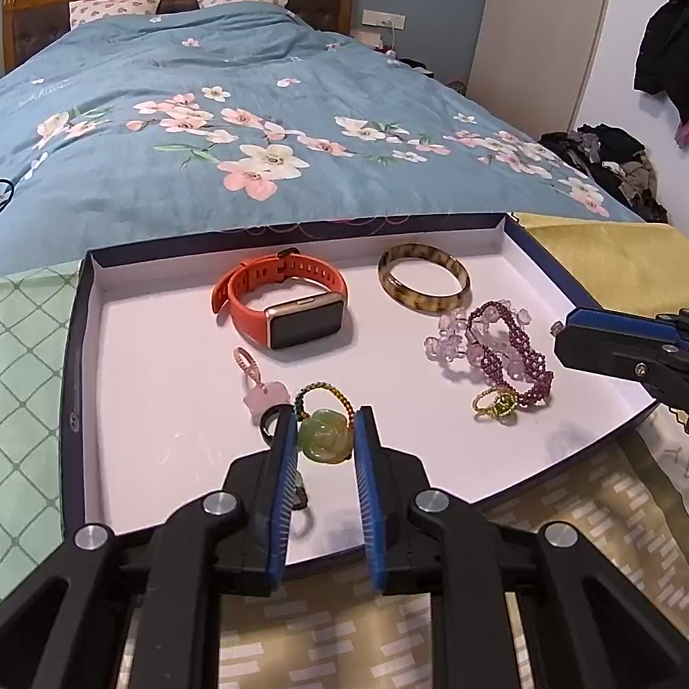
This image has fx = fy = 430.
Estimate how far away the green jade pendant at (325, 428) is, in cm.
13.5
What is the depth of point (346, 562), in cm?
13.5
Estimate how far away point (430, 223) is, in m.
0.288
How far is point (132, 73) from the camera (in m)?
0.791
